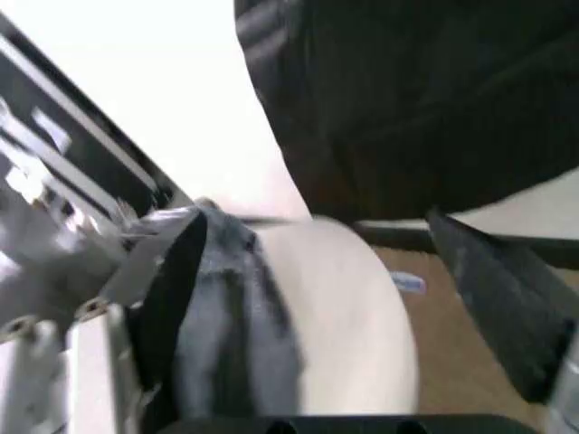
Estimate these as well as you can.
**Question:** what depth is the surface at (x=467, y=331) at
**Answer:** Roughly 18.6 in.

